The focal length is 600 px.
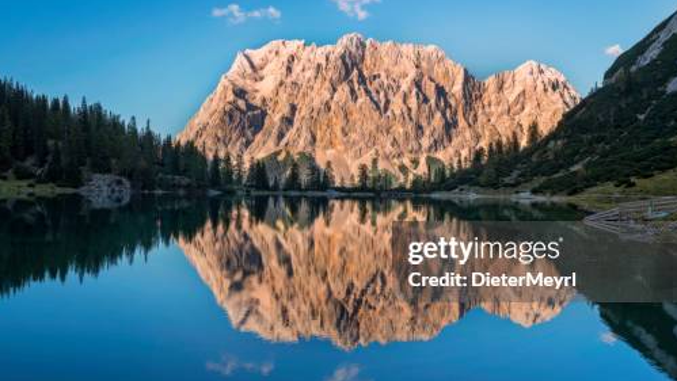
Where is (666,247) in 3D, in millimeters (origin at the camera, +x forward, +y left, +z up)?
(49569, -26366, -4578)

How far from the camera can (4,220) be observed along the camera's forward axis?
242ft

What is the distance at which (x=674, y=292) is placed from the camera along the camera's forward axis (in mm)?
32638

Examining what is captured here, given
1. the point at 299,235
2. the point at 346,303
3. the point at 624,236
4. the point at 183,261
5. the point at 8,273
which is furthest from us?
the point at 299,235

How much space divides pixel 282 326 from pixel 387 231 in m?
47.9

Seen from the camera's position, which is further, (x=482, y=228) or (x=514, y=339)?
(x=482, y=228)

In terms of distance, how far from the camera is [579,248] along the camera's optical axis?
164ft

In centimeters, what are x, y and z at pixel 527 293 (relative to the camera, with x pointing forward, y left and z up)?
(3354, -1031, -565)

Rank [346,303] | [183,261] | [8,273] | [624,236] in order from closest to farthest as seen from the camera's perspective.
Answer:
[346,303] < [8,273] < [183,261] < [624,236]

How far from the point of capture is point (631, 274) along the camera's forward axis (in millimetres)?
37548

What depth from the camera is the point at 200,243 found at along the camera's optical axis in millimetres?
58771

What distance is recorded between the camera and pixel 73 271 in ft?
130

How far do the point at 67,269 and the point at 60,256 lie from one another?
5837 mm

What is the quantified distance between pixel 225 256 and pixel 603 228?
139ft

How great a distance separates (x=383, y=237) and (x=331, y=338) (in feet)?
134

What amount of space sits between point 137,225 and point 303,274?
44076 millimetres

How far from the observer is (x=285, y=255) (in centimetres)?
5065

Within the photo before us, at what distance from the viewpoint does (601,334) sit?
1000 inches

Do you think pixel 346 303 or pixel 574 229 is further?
pixel 574 229

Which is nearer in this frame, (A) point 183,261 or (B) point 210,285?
(B) point 210,285

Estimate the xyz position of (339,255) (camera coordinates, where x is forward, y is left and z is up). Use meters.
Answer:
(50.00, -0.09, -5.38)

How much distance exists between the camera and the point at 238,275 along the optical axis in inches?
1562

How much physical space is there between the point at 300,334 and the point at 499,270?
21.4m
